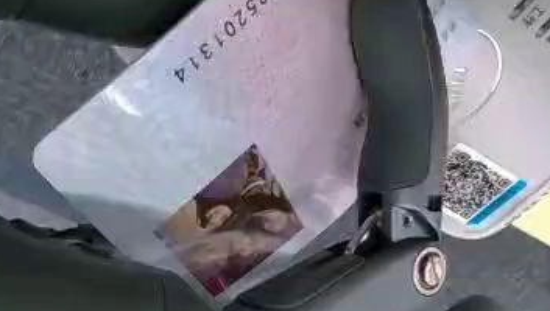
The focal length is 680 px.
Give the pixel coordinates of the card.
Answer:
[245,114]

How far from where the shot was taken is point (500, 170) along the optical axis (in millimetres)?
175

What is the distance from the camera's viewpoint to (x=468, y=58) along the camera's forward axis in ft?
0.501

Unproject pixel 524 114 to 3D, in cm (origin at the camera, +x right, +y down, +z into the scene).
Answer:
(6.2, -1.0, 16.1)

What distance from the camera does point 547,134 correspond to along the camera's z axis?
0.165m

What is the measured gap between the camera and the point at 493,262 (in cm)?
139.2

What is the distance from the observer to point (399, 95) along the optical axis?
0.132 meters

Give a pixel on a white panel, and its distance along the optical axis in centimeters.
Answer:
(527, 52), 14.9 centimeters

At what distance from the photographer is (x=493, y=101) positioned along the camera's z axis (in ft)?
0.525

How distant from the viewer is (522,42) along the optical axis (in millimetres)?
147

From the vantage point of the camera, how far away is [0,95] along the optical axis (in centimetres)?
116.7

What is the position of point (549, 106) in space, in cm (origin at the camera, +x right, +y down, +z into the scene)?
(6.8, -1.2, 15.9)
